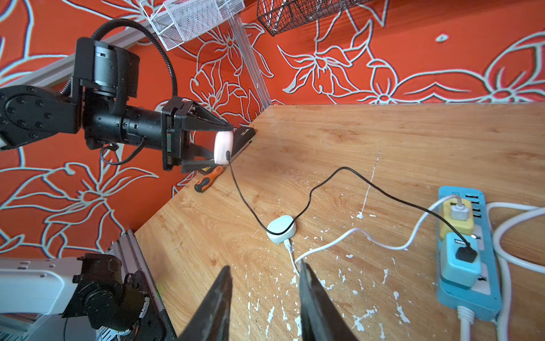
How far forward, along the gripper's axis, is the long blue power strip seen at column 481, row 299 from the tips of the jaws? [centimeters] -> 6.4 cm.
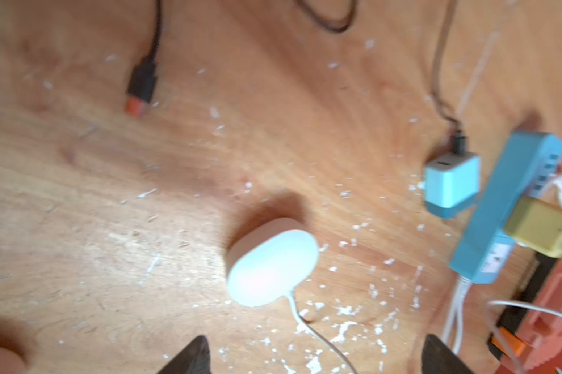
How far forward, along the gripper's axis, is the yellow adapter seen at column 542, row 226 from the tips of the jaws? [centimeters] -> 13.1 cm.
